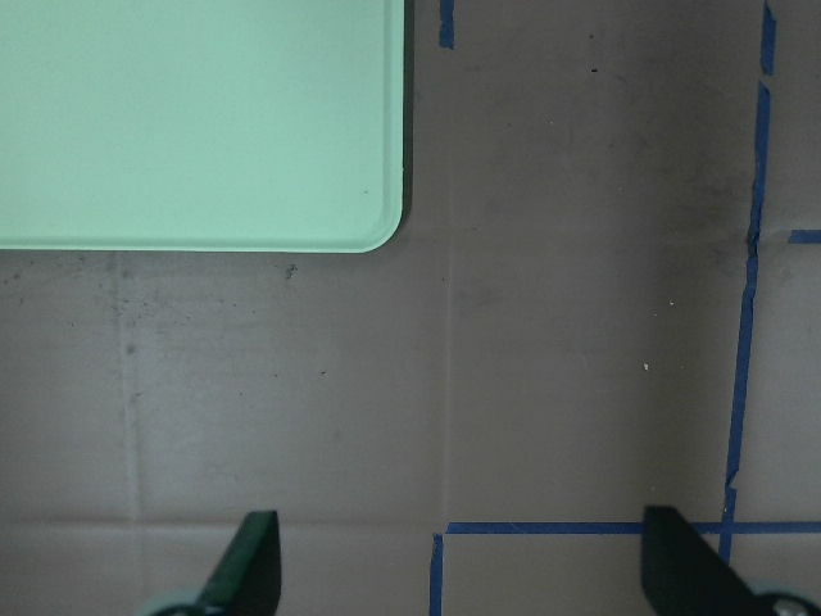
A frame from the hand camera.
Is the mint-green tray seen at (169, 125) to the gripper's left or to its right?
left

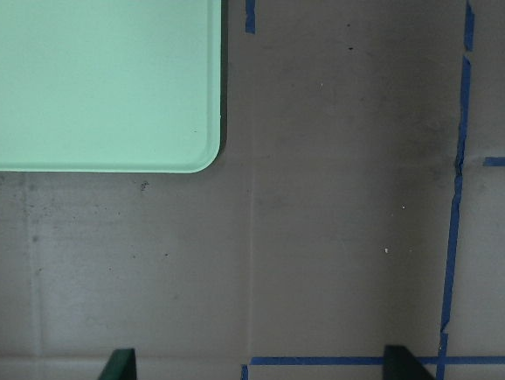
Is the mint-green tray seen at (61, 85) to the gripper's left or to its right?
left

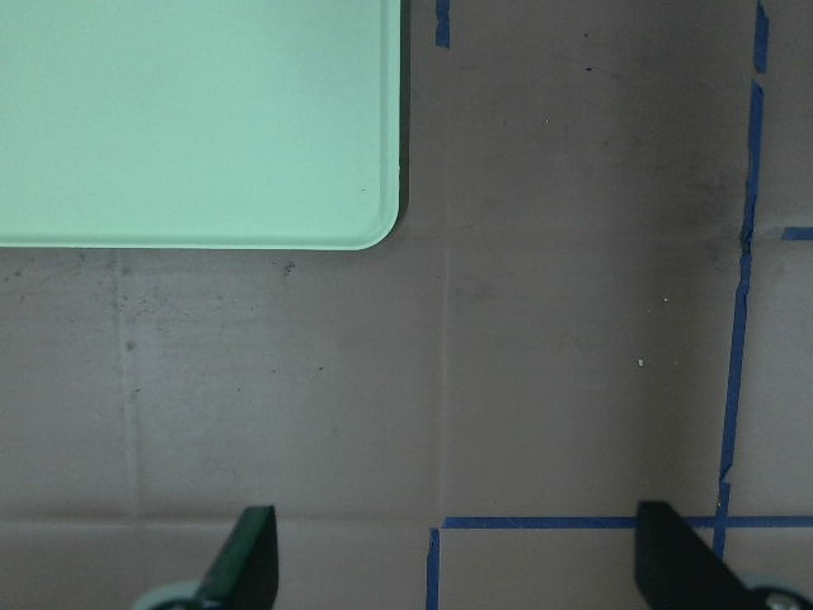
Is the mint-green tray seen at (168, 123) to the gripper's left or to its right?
left

